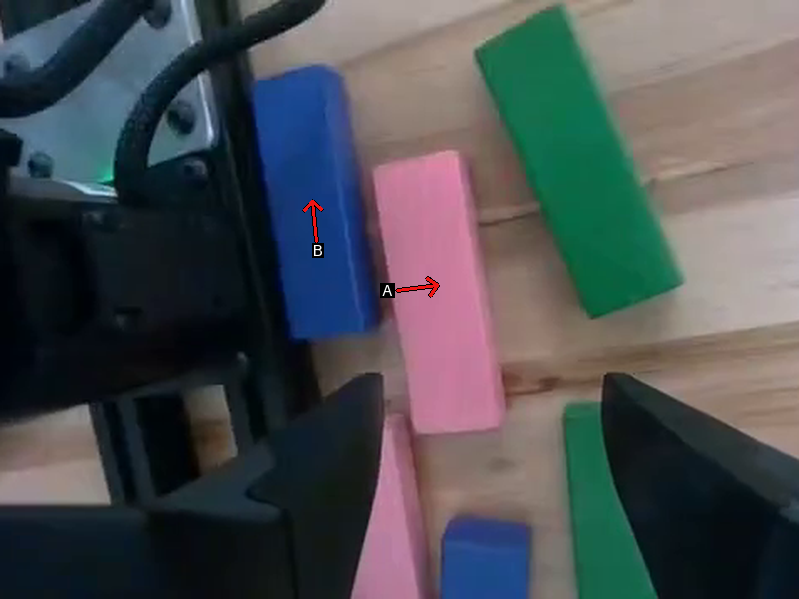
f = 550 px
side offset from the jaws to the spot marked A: Left: 1.4cm.
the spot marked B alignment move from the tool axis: Left: 5.1cm and up: 3.0cm.
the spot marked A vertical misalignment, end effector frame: Up: 0.7cm.
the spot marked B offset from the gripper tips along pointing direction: 6.5cm.
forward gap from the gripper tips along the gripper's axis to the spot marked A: 5.6cm.
